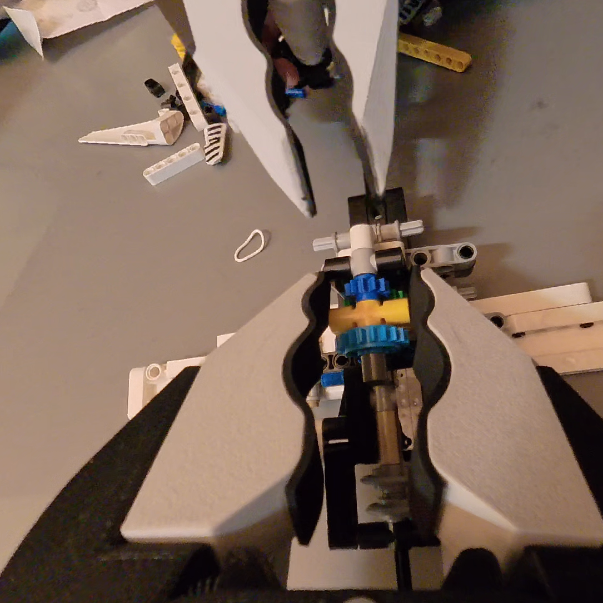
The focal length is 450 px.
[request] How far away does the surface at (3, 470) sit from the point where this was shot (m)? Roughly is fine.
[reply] 0.22 m
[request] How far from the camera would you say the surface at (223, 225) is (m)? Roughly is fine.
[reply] 0.26 m
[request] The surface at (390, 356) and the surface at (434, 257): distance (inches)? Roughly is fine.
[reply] 2 in
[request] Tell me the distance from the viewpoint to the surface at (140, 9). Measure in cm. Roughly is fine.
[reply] 46 cm
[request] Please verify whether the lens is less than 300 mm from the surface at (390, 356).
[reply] yes
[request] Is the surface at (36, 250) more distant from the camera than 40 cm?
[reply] no
